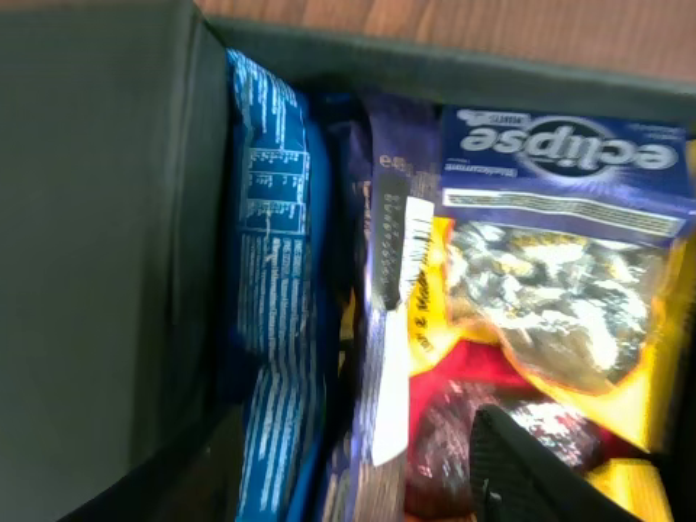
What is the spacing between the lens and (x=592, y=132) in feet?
0.480

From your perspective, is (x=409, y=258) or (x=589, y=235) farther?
(x=589, y=235)

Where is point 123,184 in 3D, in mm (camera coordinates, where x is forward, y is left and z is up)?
(124, 59, 20)

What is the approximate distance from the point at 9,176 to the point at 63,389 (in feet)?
0.222

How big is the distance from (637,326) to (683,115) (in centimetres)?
6.8

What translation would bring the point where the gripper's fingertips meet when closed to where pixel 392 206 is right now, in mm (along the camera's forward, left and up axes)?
(29, -12, 48)

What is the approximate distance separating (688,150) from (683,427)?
0.318 feet

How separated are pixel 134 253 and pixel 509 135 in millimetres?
117

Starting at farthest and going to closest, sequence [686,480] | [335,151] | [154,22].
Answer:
[686,480], [335,151], [154,22]

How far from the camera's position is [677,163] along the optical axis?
139 mm

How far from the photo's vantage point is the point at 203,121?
124 mm

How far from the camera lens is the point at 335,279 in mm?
143

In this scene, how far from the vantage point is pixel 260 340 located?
14.3 centimetres

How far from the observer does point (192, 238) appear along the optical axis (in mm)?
128

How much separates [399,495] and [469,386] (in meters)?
0.051

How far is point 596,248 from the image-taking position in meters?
0.154

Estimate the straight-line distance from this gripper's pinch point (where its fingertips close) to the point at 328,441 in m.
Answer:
0.048

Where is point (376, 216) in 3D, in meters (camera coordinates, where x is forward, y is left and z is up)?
(0.122, -0.007, 0.011)

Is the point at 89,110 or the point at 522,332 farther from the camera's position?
the point at 522,332

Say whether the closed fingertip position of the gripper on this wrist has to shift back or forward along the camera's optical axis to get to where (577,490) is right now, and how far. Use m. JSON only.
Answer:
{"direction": "back", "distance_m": 0.035}

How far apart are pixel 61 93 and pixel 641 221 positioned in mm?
172

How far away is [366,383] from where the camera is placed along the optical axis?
0.125 m

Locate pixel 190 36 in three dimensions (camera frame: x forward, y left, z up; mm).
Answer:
(115, 39, 55)

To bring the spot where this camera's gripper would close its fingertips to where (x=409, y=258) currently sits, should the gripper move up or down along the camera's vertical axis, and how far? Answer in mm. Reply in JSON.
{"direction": "up", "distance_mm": 34}

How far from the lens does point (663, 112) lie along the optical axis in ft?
0.449

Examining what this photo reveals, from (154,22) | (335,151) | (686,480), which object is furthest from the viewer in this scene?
(686,480)
